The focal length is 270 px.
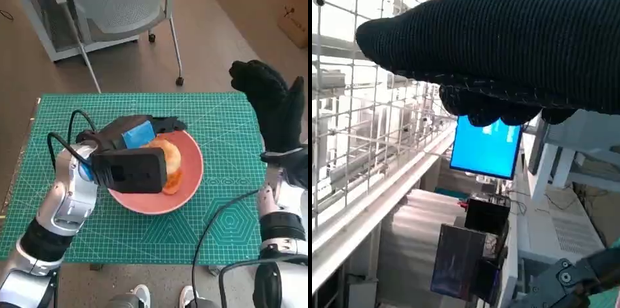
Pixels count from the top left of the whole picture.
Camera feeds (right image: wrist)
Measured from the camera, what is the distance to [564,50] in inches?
2.28

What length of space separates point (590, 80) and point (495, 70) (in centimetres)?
2.2

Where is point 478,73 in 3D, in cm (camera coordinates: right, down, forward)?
(0.3, -2.1, 6.9)

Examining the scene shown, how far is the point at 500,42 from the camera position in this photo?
0.206 ft

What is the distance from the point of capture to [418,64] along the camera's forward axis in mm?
74

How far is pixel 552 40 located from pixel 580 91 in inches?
0.51

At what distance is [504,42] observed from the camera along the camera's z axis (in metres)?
0.062

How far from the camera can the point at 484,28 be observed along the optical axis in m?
0.064

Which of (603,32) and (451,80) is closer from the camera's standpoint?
(603,32)

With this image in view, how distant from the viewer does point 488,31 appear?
63 millimetres

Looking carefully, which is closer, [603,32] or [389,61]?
[603,32]

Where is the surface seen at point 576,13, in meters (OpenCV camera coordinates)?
(0.024, -0.031, 0.056)

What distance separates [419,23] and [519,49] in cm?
2.8

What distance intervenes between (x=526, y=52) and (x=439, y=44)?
0.023m

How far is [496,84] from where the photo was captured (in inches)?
2.70

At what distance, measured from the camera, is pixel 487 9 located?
6.3cm
